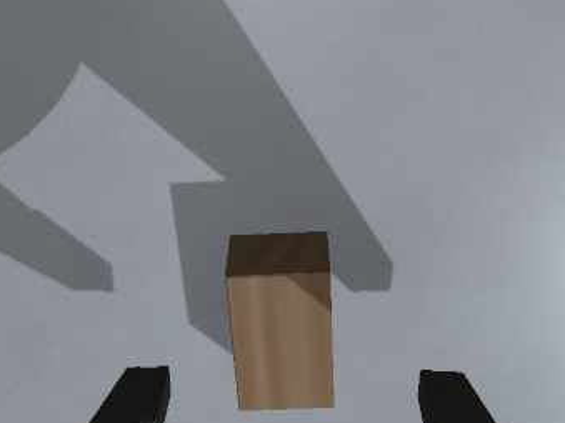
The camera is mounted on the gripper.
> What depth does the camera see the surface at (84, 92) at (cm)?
I'd say 15.1 cm.
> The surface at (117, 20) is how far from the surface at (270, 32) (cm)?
Estimated: 2.7 cm.
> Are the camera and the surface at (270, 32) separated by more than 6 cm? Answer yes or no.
yes
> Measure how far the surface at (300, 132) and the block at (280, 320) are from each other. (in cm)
That's roughly 3.6 cm.
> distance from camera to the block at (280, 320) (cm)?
Looks like 15.5 cm.
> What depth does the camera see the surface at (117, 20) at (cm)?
Somewhere near 14.5 cm.
